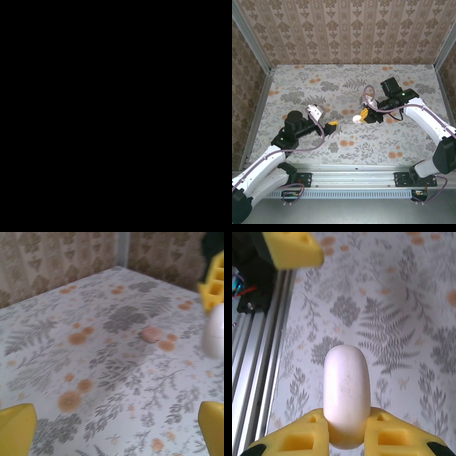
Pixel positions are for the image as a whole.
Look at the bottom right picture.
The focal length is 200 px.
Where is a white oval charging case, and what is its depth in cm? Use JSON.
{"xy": [346, 393], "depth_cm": 7.9}
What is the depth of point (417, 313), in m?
0.351
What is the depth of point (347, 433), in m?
0.078
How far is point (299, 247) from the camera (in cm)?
14.0
